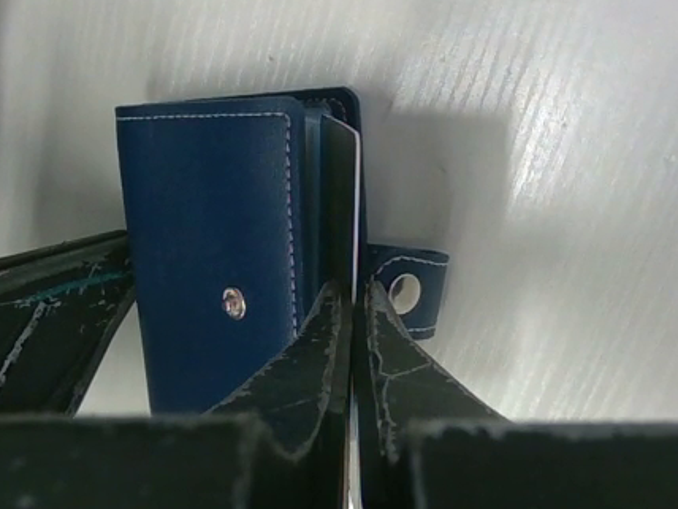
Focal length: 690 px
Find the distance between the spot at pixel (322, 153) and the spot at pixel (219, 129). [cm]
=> 2.7
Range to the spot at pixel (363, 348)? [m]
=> 0.104
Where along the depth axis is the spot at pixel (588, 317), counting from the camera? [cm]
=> 16.5
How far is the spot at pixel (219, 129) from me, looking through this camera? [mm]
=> 163
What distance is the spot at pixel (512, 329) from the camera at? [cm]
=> 17.5
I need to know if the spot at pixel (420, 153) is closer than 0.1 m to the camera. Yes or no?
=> no
